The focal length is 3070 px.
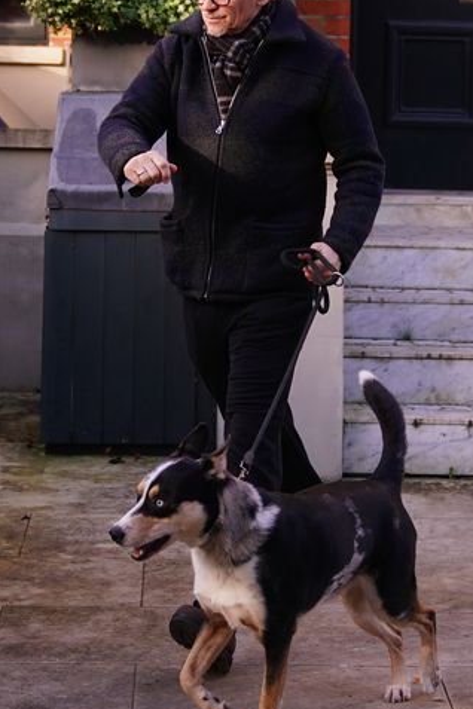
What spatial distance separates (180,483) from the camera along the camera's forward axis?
25.5ft

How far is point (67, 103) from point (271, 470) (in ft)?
19.9

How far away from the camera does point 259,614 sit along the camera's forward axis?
26.2 ft

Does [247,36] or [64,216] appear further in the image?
[64,216]

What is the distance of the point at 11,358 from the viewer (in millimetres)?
16259

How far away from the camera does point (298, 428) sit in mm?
13064

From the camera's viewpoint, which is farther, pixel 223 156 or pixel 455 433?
pixel 455 433

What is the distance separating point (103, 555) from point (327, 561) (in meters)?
3.22

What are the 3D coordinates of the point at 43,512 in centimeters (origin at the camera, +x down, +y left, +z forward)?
(63, 77, 1235)

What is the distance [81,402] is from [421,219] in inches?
104

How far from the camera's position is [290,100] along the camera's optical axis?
29.9 ft

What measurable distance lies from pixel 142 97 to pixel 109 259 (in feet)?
14.2

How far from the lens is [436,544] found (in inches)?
462

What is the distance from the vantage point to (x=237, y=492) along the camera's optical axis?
8046 mm

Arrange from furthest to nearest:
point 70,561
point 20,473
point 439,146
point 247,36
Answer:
point 439,146
point 20,473
point 70,561
point 247,36

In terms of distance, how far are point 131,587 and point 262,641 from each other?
2764 mm

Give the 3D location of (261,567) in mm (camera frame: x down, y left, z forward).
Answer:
(553, -64, 7990)

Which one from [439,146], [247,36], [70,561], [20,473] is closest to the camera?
[247,36]

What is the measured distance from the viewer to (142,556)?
307 inches

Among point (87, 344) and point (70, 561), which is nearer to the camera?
point (70, 561)

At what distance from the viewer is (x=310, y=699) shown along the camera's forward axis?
29.4ft

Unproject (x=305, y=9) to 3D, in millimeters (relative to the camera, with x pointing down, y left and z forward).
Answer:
(-1802, -361, 16033)

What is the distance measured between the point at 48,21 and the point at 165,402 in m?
2.88
